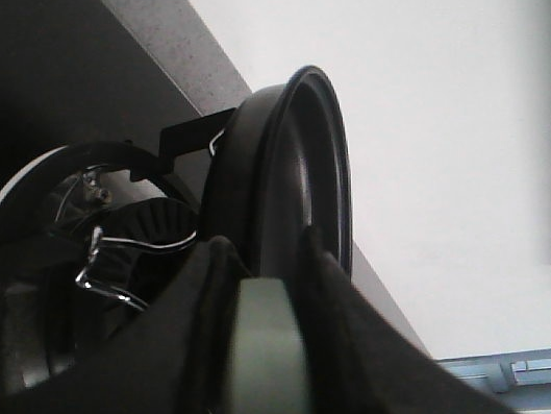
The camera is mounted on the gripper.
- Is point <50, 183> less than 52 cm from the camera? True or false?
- true
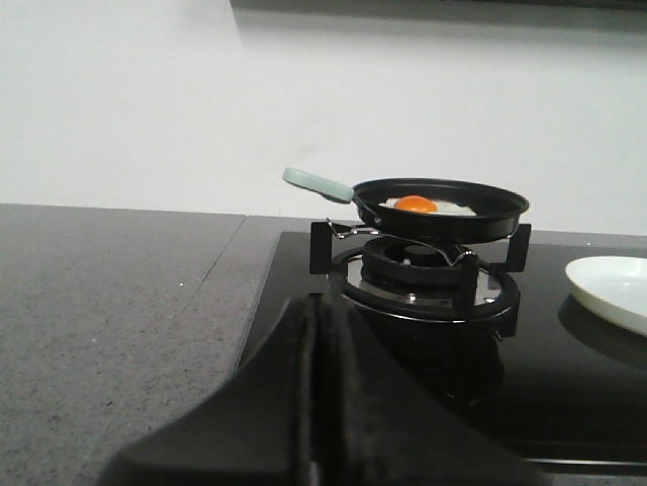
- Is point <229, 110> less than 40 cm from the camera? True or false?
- false
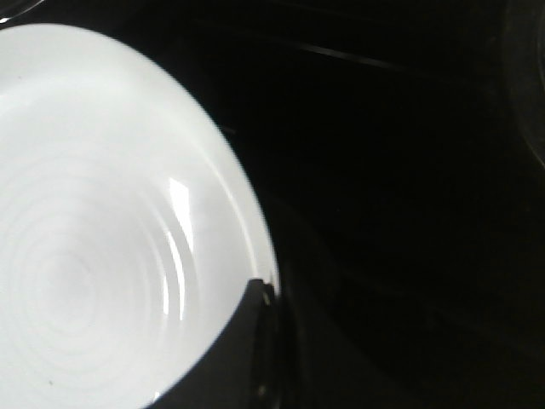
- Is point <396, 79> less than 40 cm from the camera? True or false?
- true
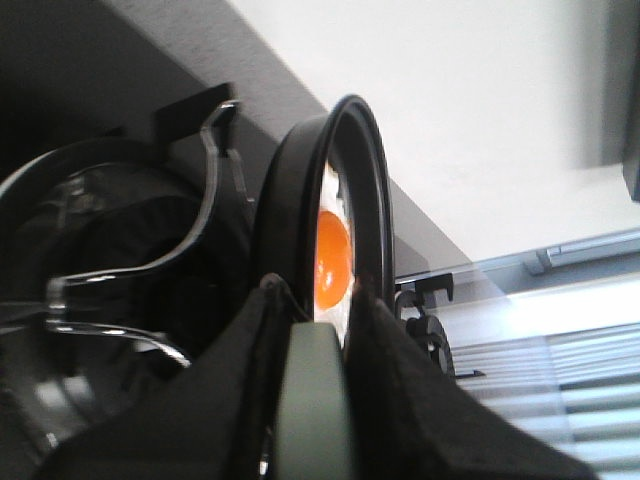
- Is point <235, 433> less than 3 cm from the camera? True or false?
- false
